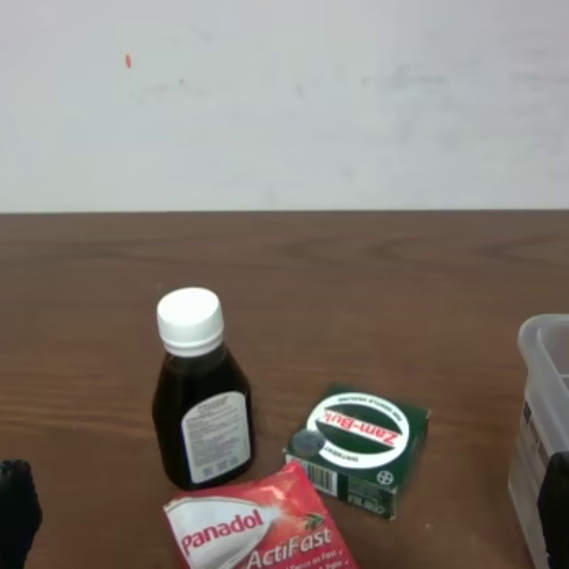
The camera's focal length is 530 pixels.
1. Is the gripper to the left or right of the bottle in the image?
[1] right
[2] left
[1]
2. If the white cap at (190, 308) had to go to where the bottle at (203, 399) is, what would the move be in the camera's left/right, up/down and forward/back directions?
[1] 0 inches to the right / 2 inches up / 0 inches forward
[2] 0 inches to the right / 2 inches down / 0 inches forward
[2]
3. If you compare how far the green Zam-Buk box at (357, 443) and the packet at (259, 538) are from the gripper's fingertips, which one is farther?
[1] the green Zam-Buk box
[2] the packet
[1]
